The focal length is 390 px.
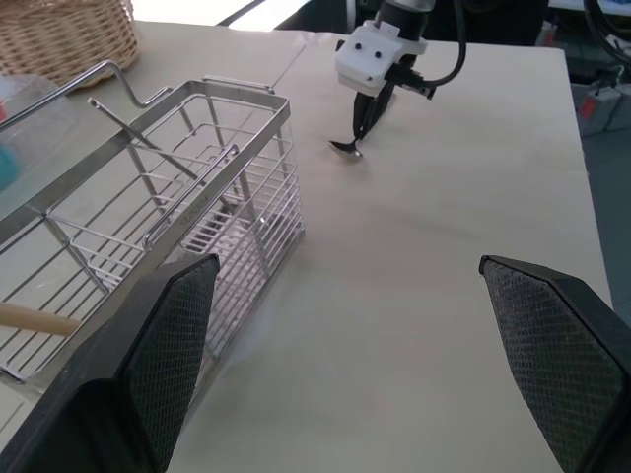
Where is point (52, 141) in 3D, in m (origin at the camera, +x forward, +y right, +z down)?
(0.467, -0.318, -0.120)

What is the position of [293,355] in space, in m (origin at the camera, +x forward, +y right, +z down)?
(0.277, -0.016, 0.082)

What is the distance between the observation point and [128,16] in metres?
0.584

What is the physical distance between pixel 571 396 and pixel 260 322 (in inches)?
9.68

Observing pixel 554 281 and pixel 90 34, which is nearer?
pixel 554 281

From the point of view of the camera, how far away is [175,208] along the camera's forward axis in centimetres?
22.3

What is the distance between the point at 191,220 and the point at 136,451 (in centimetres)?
14.3

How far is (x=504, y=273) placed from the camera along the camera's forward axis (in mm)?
92

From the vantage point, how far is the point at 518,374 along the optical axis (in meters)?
0.086

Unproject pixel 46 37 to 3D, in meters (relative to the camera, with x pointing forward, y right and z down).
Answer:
(0.493, -0.344, -0.260)

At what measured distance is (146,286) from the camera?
75mm

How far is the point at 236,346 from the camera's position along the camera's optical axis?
283 mm

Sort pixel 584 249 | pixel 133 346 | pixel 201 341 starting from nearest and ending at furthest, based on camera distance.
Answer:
1. pixel 133 346
2. pixel 201 341
3. pixel 584 249

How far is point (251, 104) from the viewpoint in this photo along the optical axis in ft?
0.885

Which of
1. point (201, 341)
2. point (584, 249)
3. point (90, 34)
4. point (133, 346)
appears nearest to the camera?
point (133, 346)

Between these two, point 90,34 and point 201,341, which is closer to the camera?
point 201,341

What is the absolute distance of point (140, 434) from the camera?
0.062 m

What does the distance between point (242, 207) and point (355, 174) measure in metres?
0.188

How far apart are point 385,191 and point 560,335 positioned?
31.7 cm

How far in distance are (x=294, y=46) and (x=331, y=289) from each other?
466 millimetres

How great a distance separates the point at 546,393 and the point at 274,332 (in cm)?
23.1

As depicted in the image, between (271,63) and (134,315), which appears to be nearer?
(134,315)

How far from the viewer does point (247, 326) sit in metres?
0.294
